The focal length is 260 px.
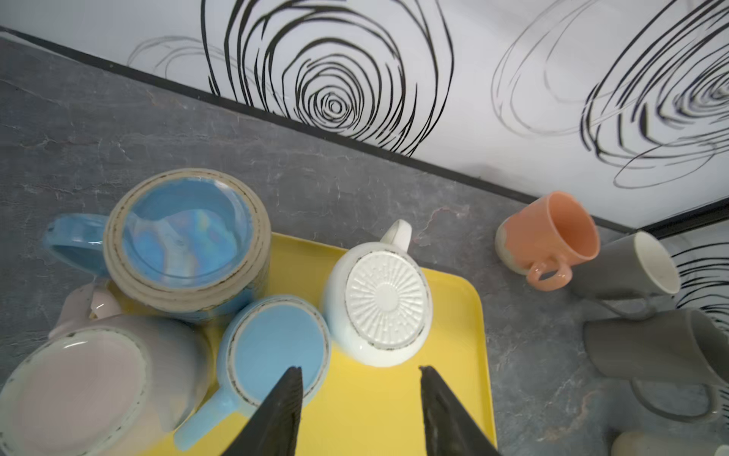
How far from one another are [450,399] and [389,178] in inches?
12.64

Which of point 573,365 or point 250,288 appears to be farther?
point 573,365

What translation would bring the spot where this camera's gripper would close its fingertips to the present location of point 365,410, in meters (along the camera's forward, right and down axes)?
(0.151, 0.005, 0.110)

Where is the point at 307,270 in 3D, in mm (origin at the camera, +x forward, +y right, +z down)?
(276, -59, 39)

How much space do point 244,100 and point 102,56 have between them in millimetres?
162

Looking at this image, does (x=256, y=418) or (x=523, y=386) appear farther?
(x=523, y=386)

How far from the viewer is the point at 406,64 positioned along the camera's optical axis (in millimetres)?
317

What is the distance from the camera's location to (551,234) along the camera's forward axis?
30.8cm

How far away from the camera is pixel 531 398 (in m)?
0.32

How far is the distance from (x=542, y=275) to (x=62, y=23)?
644 mm

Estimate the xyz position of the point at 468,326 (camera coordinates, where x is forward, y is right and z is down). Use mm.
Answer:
(318, 133, 110)

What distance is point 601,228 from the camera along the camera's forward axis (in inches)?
20.43

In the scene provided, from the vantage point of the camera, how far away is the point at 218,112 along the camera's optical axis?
315mm

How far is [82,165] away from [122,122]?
0.193 feet

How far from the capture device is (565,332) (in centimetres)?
37.6

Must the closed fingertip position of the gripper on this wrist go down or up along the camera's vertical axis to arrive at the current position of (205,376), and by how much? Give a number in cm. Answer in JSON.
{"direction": "down", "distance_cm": 5.0}

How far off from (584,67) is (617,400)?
1.397 feet

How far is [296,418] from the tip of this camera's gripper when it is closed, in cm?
2.4

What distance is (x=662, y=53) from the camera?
29.2 cm

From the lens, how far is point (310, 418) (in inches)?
8.98

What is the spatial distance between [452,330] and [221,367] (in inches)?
10.01

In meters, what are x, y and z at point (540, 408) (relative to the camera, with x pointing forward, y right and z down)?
(0.316, 0.222, 0.204)

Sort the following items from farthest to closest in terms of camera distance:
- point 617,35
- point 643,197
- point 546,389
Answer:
point 643,197 > point 546,389 > point 617,35

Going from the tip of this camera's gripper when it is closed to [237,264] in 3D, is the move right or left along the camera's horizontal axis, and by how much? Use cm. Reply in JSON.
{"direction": "left", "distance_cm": 7.2}

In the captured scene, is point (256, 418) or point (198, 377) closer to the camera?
point (256, 418)

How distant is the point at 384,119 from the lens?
383 mm

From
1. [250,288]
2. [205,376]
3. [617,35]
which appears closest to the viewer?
[250,288]
